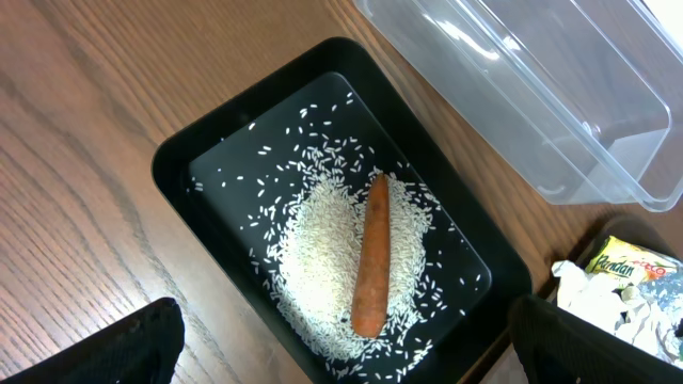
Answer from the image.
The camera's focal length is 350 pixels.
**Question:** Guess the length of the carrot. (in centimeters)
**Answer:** 12.9 cm.

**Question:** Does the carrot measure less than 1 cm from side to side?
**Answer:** Nope.

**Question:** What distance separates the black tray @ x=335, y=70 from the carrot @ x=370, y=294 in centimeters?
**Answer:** 19.1 cm.

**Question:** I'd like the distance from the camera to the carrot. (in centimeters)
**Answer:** 26.3 cm.

